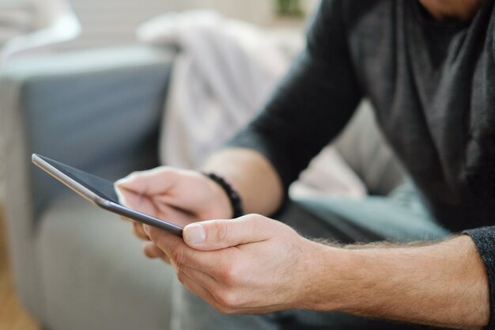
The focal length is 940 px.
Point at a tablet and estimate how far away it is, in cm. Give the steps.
Pixel: (99, 191)
Edges: (32, 157), (181, 236)
Size in the image = sqrt((181 - 32)^2 + (236 - 157)^2) = 169 px
True size: about 13.1 cm
Depth = focal length * true size / size in the image = 940 * 13.1 / 169 = 72.9 cm
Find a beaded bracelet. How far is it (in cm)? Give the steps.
Pixel: (229, 194)
Edges: (210, 172), (243, 214)
Size in the image = sqrt((243 - 210)^2 + (214 - 172)^2) = 53 px
True size: about 5.5 cm
Depth = focal length * true size / size in the image = 940 * 5.5 / 53 = 97.5 cm
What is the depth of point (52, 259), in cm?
122.5
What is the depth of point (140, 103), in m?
1.38
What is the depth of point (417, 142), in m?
0.96
